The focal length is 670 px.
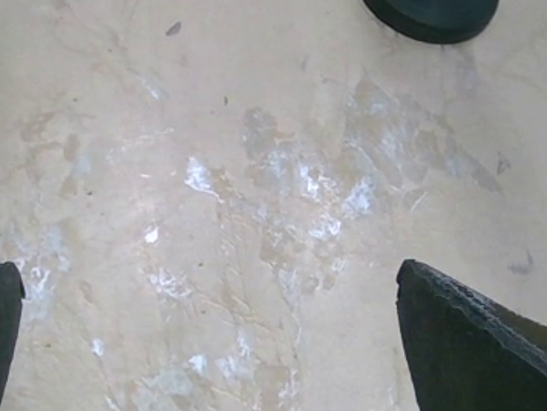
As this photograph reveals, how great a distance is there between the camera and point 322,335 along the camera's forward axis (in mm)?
379

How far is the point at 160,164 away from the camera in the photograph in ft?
1.310

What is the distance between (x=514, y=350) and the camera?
9.6 centimetres

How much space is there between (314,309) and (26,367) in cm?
16.1

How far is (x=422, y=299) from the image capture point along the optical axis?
134 mm

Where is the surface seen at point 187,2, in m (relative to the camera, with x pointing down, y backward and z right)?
(-0.141, -0.455, -0.060)

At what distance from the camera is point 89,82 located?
1.352ft

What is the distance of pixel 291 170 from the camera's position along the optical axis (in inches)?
16.49

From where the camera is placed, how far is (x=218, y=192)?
0.401 meters

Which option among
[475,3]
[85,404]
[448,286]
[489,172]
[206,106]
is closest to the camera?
[448,286]

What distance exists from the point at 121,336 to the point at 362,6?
11.53 inches

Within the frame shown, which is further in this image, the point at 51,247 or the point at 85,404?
the point at 51,247

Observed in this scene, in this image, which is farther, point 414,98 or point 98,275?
point 414,98

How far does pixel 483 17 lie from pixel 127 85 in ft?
0.855

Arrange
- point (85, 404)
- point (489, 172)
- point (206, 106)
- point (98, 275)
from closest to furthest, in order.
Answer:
point (85, 404)
point (98, 275)
point (206, 106)
point (489, 172)

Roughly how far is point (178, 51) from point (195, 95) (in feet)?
0.118

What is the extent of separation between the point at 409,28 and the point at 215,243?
0.218 metres

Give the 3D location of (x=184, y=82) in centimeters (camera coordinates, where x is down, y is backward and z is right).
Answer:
(-8.0, -42.8, -5.8)

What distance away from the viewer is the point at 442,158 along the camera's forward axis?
449 millimetres

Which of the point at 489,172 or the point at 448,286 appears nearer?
the point at 448,286

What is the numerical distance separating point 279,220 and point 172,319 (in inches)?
3.51

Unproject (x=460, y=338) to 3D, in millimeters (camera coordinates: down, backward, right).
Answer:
(22, -114, 31)

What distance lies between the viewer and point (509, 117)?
0.476m
